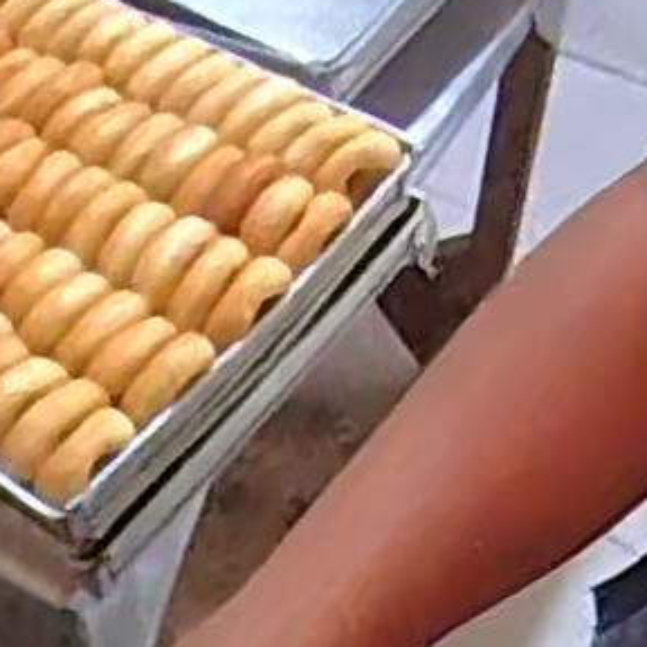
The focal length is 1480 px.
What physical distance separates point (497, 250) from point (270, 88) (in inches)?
27.97

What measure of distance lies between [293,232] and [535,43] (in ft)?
1.59

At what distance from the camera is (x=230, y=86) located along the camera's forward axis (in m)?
1.01

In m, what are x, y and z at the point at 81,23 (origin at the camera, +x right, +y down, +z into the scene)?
(-0.173, -0.216, 1.043)

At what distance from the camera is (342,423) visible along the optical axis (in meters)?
1.66

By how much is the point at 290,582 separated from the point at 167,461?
0.38m

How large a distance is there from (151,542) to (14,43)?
14.79 inches

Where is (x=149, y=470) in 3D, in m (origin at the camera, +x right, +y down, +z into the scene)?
(-0.101, 0.086, 0.860)

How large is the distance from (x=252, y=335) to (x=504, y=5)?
18.07 inches

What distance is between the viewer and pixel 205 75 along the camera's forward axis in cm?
101.4

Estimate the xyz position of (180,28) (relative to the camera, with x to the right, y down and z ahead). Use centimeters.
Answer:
(-10.2, -21.3, 105.4)

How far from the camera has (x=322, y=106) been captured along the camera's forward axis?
997 millimetres

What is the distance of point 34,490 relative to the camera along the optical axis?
801 mm

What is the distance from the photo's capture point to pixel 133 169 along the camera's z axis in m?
0.96

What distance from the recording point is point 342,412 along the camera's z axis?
165.8cm

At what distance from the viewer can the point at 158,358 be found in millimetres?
862

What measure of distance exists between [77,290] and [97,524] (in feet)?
0.47

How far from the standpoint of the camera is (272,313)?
903 mm
